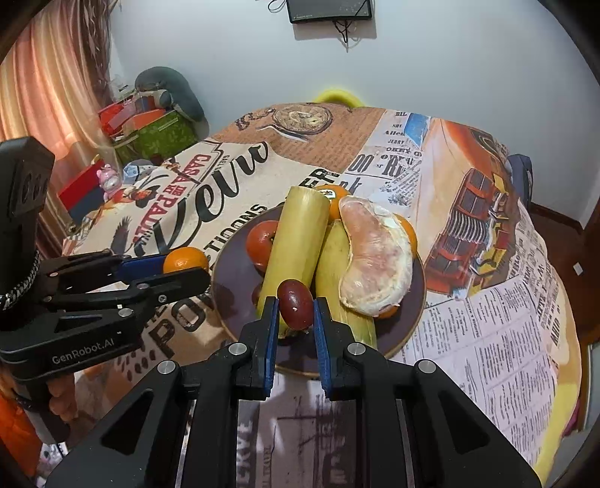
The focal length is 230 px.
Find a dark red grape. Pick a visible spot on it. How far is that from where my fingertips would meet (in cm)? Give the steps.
Where the fingertips would meet: pixel (294, 312), depth: about 12.9 cm
Dark red grape: pixel (294, 304), depth: about 11.3 cm
Ahead = object depth - fingertip depth = 11.3 - 12.9 = -1.6 cm
Right of the fingertips: about 0.0 cm
Down from the fingertips: about -0.9 cm
Straight-line distance = sqrt(ahead^2 + right^2 + down^2) = sqrt((-1.6)^2 + 0.0^2 + (-0.9)^2) = 1.8 cm
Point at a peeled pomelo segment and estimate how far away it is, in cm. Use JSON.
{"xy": [374, 258], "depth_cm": 14.6}
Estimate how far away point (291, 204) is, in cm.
17.0
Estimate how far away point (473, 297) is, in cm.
16.7
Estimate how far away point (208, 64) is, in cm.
102.4
